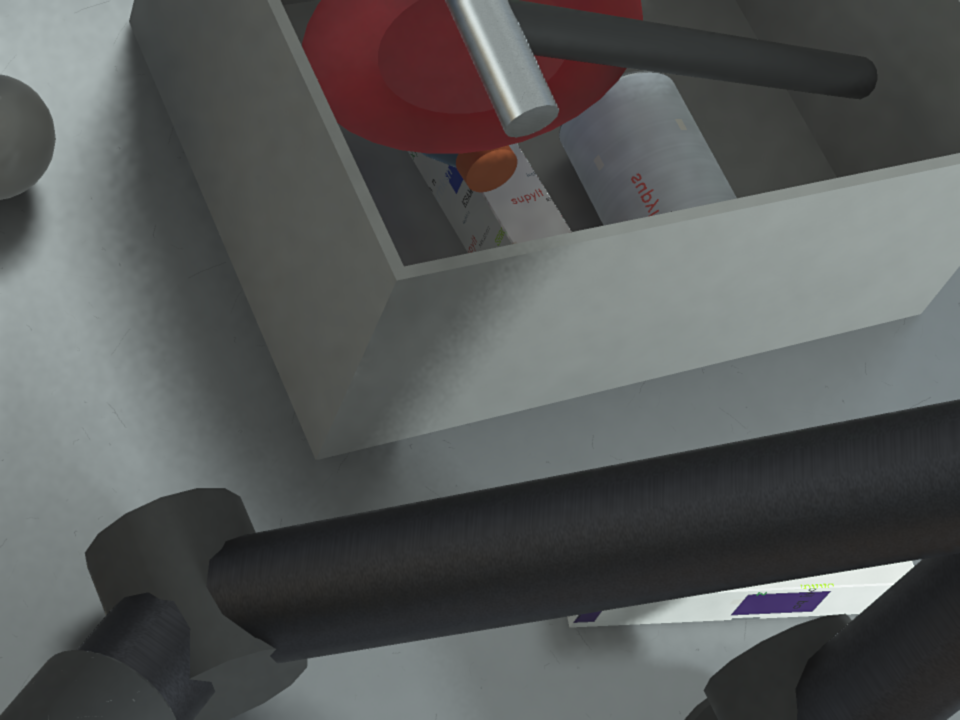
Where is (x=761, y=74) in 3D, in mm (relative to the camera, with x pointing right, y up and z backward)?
(151, 153, -1199)

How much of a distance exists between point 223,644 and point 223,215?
304mm

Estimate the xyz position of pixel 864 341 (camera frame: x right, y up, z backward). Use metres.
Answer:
(0.227, 0.011, -1.322)

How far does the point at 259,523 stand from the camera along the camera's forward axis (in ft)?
3.750

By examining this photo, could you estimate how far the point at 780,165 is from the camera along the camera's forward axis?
54.12 inches

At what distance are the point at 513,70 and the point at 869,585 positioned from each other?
1.169 feet

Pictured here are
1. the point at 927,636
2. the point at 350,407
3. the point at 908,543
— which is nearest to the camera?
the point at 908,543

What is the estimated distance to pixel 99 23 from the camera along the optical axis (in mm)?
1287

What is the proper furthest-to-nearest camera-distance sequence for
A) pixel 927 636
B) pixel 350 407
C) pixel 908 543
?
pixel 350 407
pixel 927 636
pixel 908 543

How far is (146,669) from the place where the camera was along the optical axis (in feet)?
3.218

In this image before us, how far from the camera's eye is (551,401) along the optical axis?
48.52 inches

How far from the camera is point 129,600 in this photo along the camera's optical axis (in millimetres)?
1015

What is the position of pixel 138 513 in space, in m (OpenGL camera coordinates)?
(-0.157, -0.070, -1.027)

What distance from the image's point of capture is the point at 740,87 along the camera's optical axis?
140.1cm

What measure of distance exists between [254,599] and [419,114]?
0.940 ft

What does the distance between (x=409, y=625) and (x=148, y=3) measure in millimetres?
449

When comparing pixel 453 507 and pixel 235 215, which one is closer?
pixel 453 507

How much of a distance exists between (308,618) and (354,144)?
0.381 metres

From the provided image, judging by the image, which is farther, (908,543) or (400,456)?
(400,456)

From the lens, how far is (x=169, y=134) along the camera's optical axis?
4.130 ft

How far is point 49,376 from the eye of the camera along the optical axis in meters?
1.154

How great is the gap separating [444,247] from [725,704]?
33.9 cm

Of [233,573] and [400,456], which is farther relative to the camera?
[400,456]
